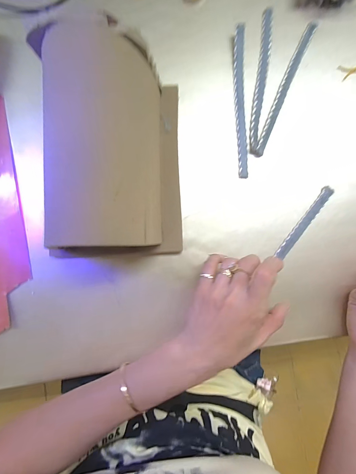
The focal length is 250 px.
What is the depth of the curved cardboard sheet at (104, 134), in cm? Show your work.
Edge pixels: (98, 15), (119, 254)
Physical span ≈ 24.6 cm
Span in the image = √((119 − 98)² + (254 − 15)²) = 240 px
Distance = focal length × physical span / span in the image = 250 × 24.6 / 240 = 25.6 cm
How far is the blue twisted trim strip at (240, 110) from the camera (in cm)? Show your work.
Edge pixels: (237, 24), (241, 178)
Physical span ≈ 19.7 cm
Span in the image = √((241 − 237)² + (178 − 24)²) = 154 px
Distance = focal length × physical span / span in the image = 250 × 19.7 / 154 = 32.0 cm
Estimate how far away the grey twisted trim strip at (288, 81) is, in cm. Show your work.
Edge pixels: (312, 22), (255, 156)
Physical span ≈ 18.4 cm
Span in the image = √((312 − 255)² + (156 − 22)²) = 146 px
Distance = focal length × physical span / span in the image = 250 × 18.4 / 146 = 31.5 cm
